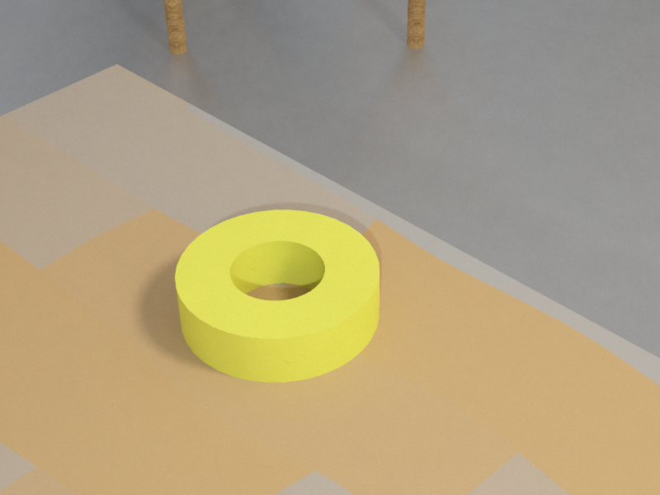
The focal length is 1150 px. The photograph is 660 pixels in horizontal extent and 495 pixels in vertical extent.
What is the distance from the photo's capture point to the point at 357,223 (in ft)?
1.44

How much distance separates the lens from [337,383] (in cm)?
37.0

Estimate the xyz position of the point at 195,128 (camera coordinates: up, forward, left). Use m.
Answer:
(0.051, 0.494, 0.058)

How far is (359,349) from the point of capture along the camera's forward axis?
38.0 centimetres

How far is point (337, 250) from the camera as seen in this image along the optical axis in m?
0.39

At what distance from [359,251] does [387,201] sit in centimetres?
111.5

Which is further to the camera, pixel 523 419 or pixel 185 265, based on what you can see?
pixel 185 265

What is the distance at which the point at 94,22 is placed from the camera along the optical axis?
1926 millimetres

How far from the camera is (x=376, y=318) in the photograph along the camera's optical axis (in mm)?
387

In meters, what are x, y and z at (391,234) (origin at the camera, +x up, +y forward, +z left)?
(0.005, 0.432, -0.023)

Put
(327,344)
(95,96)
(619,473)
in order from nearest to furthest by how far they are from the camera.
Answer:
(619,473), (327,344), (95,96)

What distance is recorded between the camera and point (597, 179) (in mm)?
1536

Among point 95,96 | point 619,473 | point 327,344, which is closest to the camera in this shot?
point 619,473

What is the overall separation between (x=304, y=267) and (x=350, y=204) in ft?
0.18

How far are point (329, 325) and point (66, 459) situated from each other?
90 millimetres

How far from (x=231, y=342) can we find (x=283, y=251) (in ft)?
0.16

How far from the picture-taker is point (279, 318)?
367 mm

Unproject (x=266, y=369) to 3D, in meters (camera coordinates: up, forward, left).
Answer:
(-0.039, 0.367, 0.020)

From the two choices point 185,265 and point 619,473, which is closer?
point 619,473

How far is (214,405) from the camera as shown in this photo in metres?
0.36

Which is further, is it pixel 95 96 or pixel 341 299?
pixel 95 96

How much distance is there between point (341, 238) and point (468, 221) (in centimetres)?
108.2

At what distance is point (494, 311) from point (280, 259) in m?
0.08
